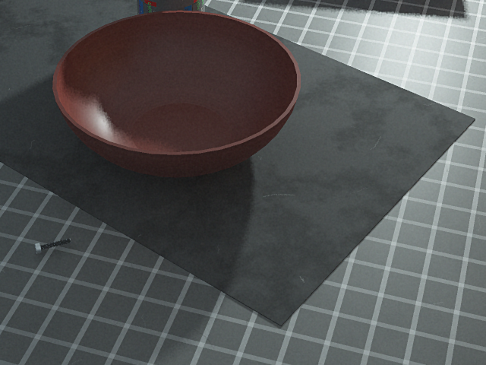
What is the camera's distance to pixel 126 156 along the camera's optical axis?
0.669 meters

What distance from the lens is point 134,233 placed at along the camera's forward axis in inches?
26.91

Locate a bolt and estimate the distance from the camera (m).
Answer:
(51, 245), 0.668 m

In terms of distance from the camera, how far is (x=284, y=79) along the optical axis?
0.759 m

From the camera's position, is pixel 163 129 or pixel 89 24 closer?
pixel 163 129

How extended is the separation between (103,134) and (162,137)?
0.155 ft

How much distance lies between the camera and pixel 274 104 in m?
0.760

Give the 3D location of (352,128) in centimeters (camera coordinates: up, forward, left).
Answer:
(4.5, 78.0, -9.1)

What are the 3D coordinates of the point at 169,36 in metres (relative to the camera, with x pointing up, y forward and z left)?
(0.125, 0.807, 0.063)

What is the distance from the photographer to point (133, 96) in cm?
79.3

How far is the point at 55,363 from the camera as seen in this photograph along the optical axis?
1.956 feet

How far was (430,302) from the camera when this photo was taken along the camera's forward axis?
2.102 ft

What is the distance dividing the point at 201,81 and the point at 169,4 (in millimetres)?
77

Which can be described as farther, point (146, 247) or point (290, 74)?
point (290, 74)

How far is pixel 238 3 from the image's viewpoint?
3.047 feet

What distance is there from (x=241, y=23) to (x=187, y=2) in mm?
66

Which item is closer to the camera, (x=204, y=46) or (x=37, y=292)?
(x=37, y=292)

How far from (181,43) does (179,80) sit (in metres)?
0.032
